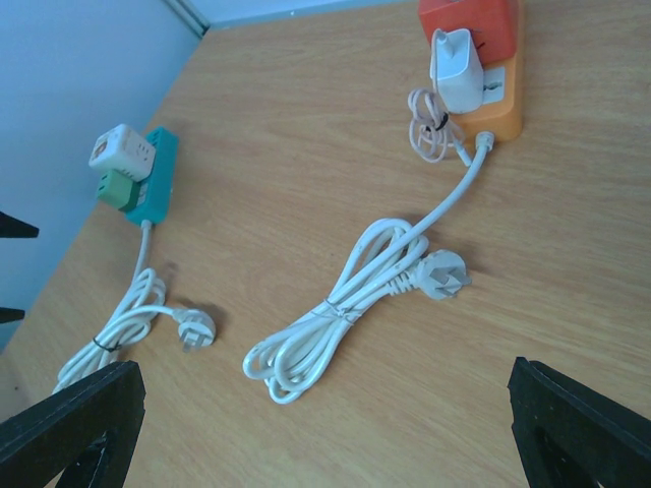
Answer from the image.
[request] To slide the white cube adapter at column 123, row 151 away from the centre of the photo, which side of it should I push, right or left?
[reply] right
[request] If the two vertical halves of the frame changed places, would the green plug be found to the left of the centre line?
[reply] no
